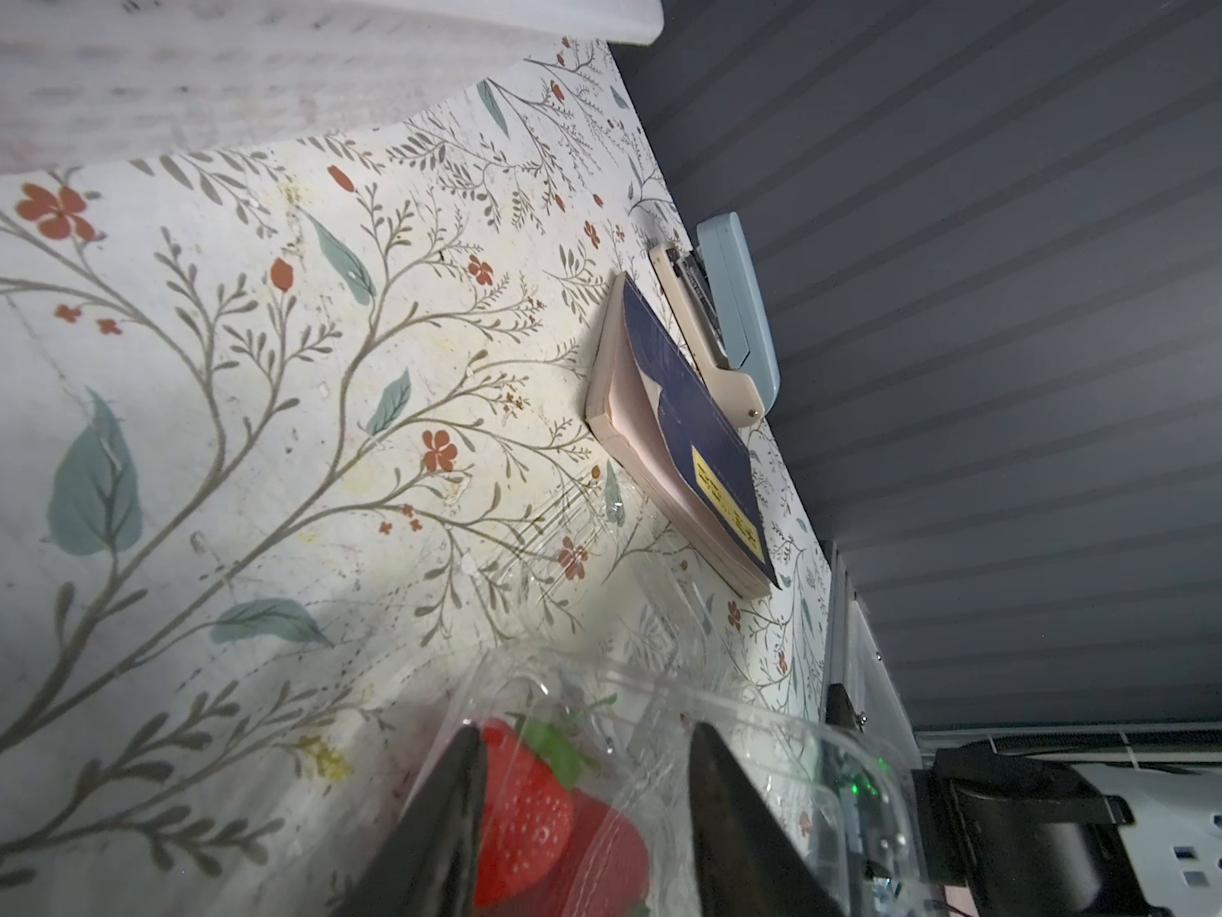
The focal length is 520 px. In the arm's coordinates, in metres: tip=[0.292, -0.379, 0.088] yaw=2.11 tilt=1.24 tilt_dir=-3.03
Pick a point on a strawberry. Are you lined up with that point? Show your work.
Strawberry: at (525, 807)
Where the gripper would land if lowered straight down: (373, 768)
Error right in the image ≈ 0.025 m
Error up in the image ≈ -0.008 m
Image right, in the arm's axes = (cos(yaw), sin(yaw)) = (cos(2.11), sin(2.11)) = (-0.513, 0.858)
Image up, in the arm's axes = (-sin(yaw), cos(yaw)) = (-0.858, -0.513)
Move = error right * image right + error up * image up = 0.025 * (-0.513, 0.858) + (-0.008) * (-0.858, -0.513) = (-0.006, 0.026) m
New position = tip + move = (0.292, -0.379) + (-0.006, 0.026) = (0.286, -0.353) m
Length of the move = sqrt((-0.006)^2 + 0.026^2) = 0.027 m
Lined up (within 0.02 m)? 0.027 >= 0.02, so no
